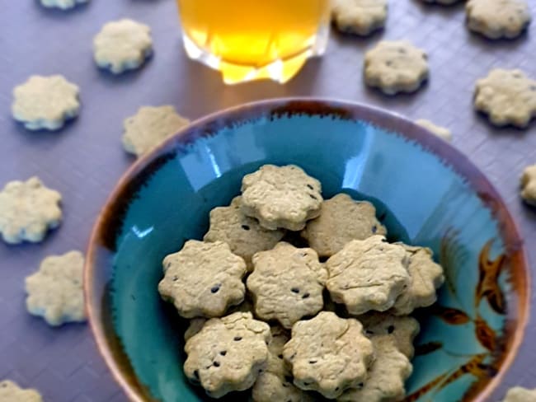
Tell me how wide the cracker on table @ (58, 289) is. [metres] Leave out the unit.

0.034

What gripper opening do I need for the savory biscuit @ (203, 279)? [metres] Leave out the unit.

0.034

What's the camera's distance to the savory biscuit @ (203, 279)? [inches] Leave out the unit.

17.1

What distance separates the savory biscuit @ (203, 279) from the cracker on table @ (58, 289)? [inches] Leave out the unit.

4.2

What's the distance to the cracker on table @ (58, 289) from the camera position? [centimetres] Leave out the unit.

51.5

